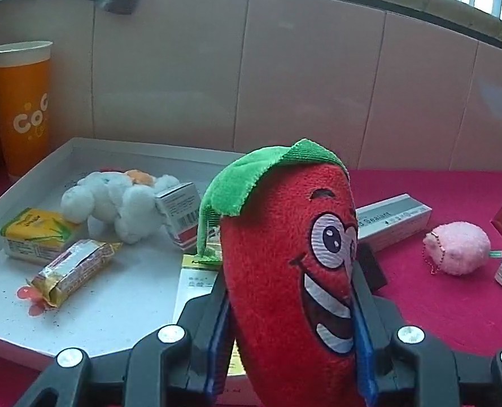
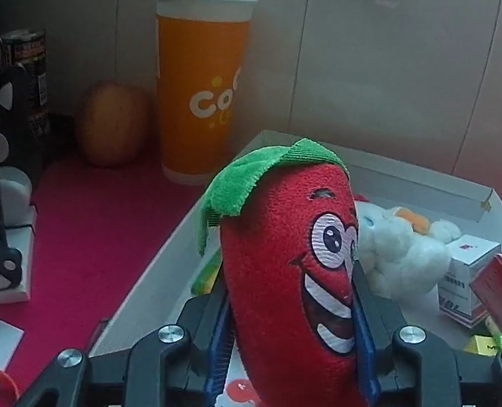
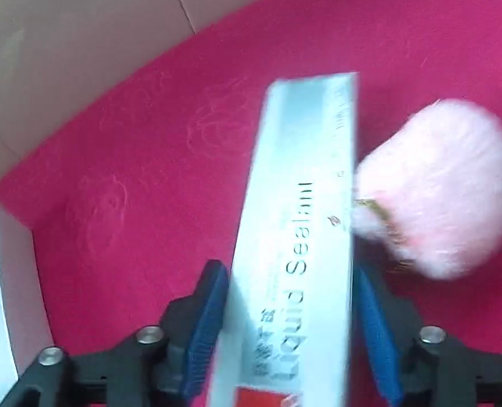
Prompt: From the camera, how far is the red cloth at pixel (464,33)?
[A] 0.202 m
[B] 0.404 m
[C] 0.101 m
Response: A

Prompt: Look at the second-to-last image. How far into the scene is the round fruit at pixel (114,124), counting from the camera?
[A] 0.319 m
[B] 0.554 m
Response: A

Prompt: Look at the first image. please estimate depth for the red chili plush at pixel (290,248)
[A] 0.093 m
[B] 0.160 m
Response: A

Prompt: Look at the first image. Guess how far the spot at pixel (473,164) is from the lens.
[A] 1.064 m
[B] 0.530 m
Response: B

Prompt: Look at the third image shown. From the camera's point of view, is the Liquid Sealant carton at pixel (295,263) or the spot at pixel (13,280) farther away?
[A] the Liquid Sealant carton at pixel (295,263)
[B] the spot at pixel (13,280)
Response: B

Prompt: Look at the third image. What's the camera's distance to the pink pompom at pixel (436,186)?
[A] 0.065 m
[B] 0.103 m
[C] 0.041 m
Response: B

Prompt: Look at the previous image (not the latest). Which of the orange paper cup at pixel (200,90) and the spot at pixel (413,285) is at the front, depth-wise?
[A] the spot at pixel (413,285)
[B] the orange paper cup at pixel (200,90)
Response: A

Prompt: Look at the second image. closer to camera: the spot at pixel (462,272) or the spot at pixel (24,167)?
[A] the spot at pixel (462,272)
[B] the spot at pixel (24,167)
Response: A

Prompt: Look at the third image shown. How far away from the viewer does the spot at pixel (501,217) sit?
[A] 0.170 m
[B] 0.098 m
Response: B

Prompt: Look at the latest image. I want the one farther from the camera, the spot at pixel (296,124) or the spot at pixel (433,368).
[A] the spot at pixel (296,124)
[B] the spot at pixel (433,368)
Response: A

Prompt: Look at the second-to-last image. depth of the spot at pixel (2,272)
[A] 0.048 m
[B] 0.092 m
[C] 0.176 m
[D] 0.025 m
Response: C

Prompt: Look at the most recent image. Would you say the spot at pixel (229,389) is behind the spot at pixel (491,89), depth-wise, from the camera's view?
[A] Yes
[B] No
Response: B

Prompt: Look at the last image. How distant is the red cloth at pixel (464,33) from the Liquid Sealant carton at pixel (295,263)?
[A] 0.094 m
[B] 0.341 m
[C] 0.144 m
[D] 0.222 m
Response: D

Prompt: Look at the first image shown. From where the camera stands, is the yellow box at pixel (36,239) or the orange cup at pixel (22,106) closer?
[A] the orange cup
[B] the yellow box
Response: B

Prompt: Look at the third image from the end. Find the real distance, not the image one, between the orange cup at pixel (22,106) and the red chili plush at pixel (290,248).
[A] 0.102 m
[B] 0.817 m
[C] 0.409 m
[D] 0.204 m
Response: C

